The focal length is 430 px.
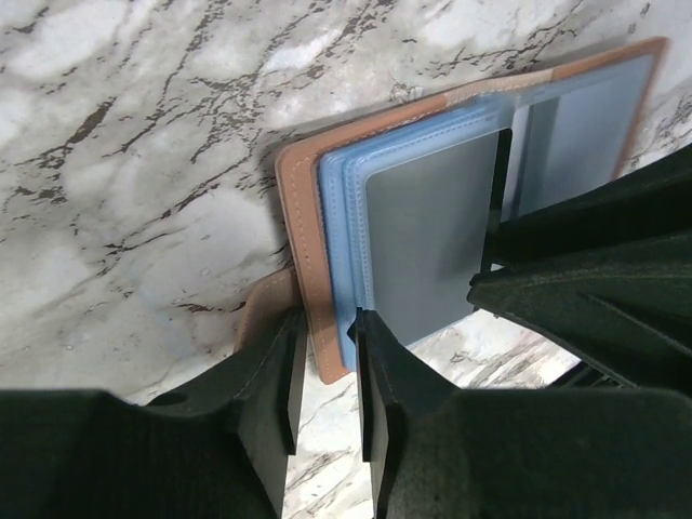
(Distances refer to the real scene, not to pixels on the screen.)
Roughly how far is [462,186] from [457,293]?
0.051 m

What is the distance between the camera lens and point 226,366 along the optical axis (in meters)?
0.092

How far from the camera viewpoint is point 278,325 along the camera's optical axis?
0.126 metres

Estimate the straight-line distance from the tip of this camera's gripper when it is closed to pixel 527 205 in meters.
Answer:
0.093

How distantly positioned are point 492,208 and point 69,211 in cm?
13.4

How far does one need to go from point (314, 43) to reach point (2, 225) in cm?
8.3

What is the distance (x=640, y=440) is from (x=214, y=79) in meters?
0.103

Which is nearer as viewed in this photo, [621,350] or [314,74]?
[314,74]

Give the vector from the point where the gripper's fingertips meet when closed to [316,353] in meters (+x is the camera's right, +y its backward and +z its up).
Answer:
(-0.006, -0.013, -0.015)

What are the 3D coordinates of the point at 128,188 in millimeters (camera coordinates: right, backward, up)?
(-54, -102, 18)

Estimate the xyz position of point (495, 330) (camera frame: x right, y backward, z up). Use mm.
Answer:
(82, -238, -37)

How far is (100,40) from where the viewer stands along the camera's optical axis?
0.277 feet

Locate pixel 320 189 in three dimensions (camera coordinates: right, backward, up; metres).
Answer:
(-0.008, -0.124, 0.022)

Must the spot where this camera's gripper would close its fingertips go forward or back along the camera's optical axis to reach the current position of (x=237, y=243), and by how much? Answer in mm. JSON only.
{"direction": "back", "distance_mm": 24}

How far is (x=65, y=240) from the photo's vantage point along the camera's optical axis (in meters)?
0.101

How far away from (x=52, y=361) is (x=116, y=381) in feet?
0.063

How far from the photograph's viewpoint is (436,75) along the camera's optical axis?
0.129m

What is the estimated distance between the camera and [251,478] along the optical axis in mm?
82

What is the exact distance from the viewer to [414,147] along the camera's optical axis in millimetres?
126

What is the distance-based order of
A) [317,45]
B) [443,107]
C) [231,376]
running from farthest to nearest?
1. [443,107]
2. [317,45]
3. [231,376]

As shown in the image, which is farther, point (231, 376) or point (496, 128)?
point (496, 128)

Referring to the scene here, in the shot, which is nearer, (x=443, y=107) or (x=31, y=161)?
(x=31, y=161)

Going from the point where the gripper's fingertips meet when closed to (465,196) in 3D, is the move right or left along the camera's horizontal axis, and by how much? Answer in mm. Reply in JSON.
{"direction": "right", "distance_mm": 47}

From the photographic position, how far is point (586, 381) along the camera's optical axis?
14.68 inches

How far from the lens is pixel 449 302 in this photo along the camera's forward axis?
178mm

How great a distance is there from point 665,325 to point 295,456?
0.161 m

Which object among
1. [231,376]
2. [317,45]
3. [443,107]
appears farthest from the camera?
[443,107]
